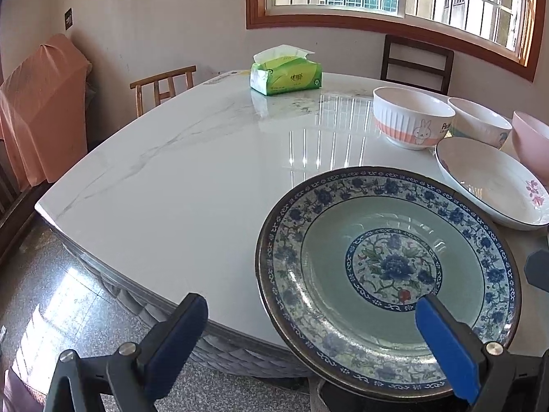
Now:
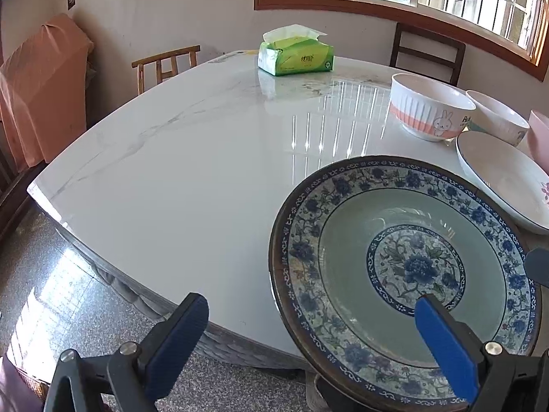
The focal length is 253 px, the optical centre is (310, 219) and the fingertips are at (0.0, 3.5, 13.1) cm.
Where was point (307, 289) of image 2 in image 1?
[289, 286]
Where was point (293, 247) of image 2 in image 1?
[277, 251]
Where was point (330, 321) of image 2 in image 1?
[310, 313]
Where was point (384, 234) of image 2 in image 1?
[363, 237]
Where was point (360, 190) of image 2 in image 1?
[341, 199]
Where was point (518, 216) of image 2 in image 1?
[497, 214]
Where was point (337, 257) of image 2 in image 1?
[318, 259]
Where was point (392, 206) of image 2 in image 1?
[372, 212]
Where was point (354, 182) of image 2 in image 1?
[335, 192]
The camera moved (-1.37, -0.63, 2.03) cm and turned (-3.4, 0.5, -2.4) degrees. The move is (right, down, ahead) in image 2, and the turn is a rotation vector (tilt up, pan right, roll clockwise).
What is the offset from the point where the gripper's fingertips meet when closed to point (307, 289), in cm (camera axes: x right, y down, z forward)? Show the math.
Match in image 1: (289, 286)
Lens distortion: small
Without the rotation = (289, 286) rotated by (3.4, -0.5, 2.4) degrees = (285, 269)
Parallax in x = 285 - 307 = -22 px
Pixels from centre = 285 - 310 = -25 px
Depth = (focal length × move right - pixels from centre × move ahead) / parallax = (253 × (-1.37) - (-25) × 2.03) / (-22) = (-346.61 - (-50.75)) / (-22) = -295.86 / (-22) = 13.4 cm
Right of the camera = (x - centre x) × depth / focal length = (307 - 310) × 13.4 / 253 = -0.2 cm
Down from the camera = (y - centre y) × depth / focal length = (289 - 219) × 13.4 / 253 = 3.7 cm
From the fingertips = (right, down, depth) - fingertips = (-0.2, 3.7, 13.4) - (0.0, 3.5, 13.1) = (-0.2, 0.2, 0.3) cm
Would the fingertips close on that exact spot? yes
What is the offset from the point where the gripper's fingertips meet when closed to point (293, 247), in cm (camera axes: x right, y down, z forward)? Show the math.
Match in image 1: (277, 251)
Lens distortion: small
Without the rotation = (277, 251) rotated by (3.4, -0.5, 2.4) degrees = (274, 234)
Parallax in x = 274 - 293 = -19 px
Pixels from centre = 274 - 310 = -36 px
Depth = (focal length × move right - pixels from centre × move ahead) / parallax = (253 × (-1.37) - (-36) × 2.03) / (-19) = (-346.61 - (-73.08)) / (-19) = -273.53 / (-19) = 14.4 cm
Right of the camera = (x - centre x) × depth / focal length = (293 - 310) × 14.4 / 253 = -1.0 cm
Down from the camera = (y - centre y) × depth / focal length = (247 - 219) × 14.4 / 253 = 1.6 cm
From the fingertips = (right, down, depth) - fingertips = (-1.0, 1.6, 14.4) - (0.0, 3.5, 13.1) = (-1.0, -1.9, 1.3) cm
Would the fingertips close on that exact spot? no
